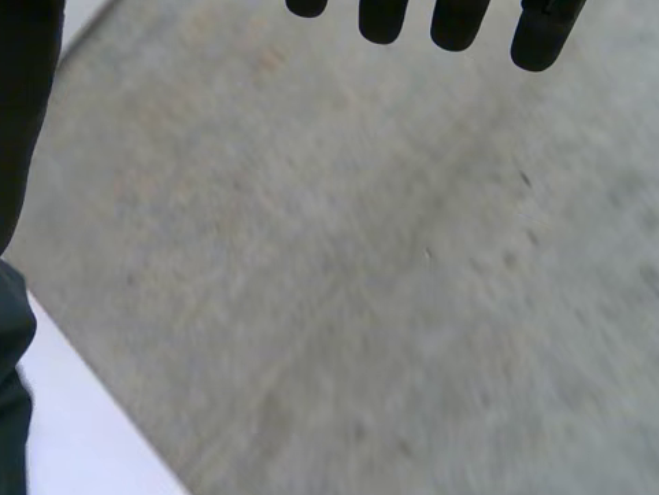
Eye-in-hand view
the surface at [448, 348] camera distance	19.1in
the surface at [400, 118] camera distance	22.6in
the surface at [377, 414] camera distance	19.1in
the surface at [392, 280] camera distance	20.5in
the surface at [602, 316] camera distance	18.0in
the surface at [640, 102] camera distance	19.9in
